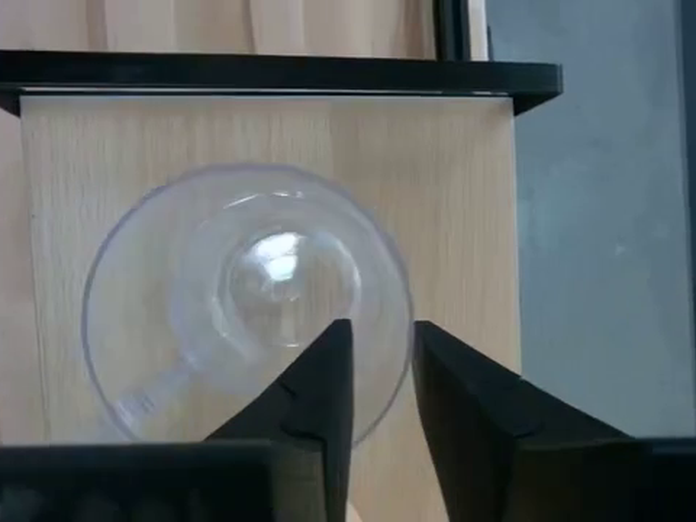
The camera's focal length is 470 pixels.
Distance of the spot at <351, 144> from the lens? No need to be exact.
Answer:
0.20 m
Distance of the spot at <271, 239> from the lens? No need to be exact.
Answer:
0.19 m
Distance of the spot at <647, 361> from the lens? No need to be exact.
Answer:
1.37 m
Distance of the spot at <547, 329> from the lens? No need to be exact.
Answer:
1.30 m
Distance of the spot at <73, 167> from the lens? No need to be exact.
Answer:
0.18 m
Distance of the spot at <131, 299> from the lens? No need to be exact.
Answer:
0.18 m
